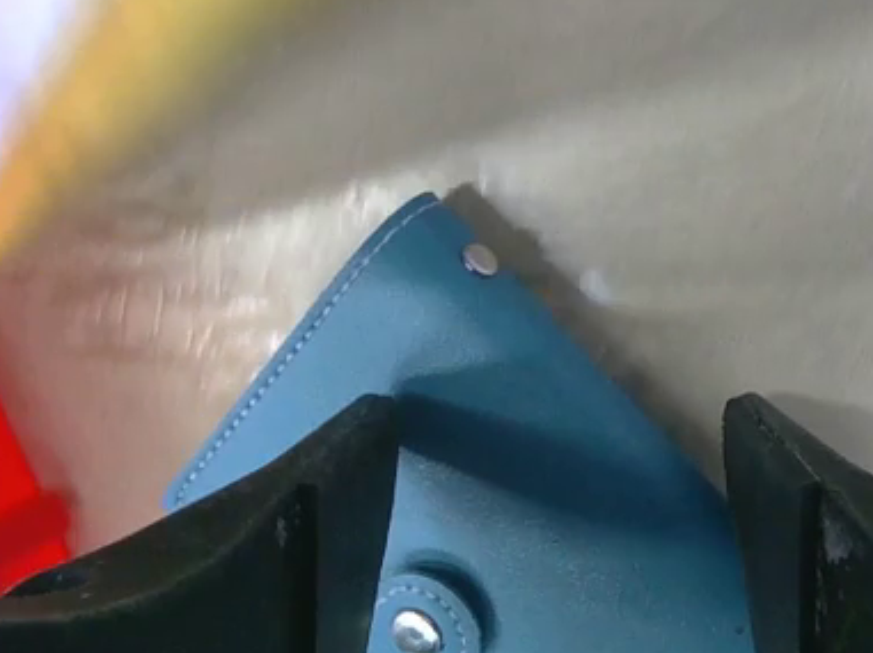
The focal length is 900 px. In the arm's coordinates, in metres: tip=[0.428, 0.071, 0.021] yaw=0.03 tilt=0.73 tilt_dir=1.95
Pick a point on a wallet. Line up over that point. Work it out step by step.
Wallet: at (548, 496)
Spot straight below the gripper: (560, 414)
Gap right in the image ≈ 0.000 m
Gap up in the image ≈ -0.013 m
Image right, in the arm's axes = (cos(yaw), sin(yaw)) = (cos(0.03), sin(0.03)) = (1.000, 0.030)
Image up, in the arm's axes = (-sin(yaw), cos(yaw)) = (-0.030, 1.000)
Move = gap right × image right + gap up × image up = 0.000 × (1.000, 0.030) + (-0.013) × (-0.030, 1.000) = (0.000, -0.013) m
Target = tip + move = (0.428, 0.071) + (0.000, -0.013) = (0.428, 0.058) m
Distance to move = √(0.000² + (-0.013)²) = 0.013 m
Lined up before the move (within 0.02 m)? 0.013 < 0.02, so yes
